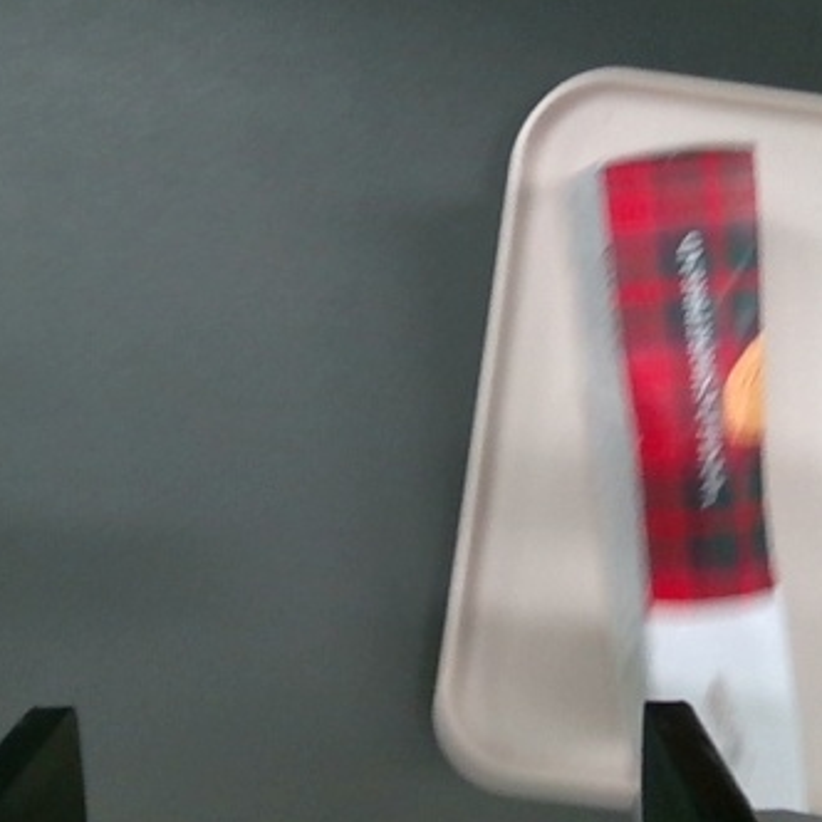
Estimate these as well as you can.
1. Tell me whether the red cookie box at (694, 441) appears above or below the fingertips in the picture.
The red cookie box at (694, 441) appears above the fingertips in the picture.
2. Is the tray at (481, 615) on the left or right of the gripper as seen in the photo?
Right, I think.
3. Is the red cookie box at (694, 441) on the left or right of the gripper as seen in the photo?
Right, I think.
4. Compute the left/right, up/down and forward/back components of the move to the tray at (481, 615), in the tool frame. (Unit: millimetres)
Move the gripper 35 mm to the right, 62 mm down and 195 mm forward.
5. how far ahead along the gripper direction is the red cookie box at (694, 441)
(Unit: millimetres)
I'd say 144 mm.
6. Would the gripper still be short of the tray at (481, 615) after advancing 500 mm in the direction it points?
nope
